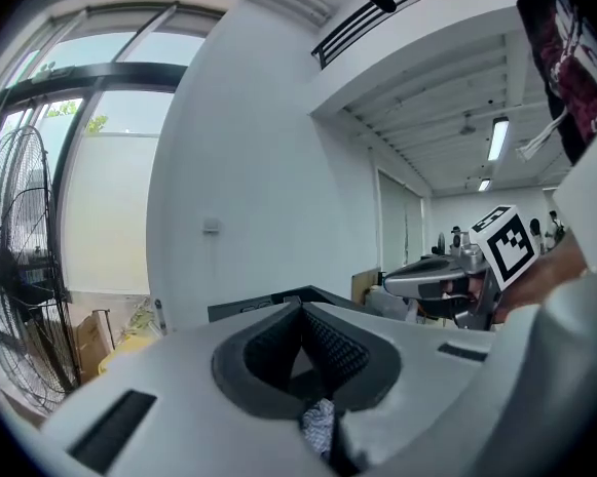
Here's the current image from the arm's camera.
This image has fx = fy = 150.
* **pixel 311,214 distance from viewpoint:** 130.9 centimeters
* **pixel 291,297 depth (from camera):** 75.0 centimeters
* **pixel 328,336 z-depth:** 7.7 centimeters
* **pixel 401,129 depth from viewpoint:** 167.7 centimeters
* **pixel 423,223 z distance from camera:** 437.1 centimeters
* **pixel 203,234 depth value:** 84.1 centimeters
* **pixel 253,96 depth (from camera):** 93.5 centimeters
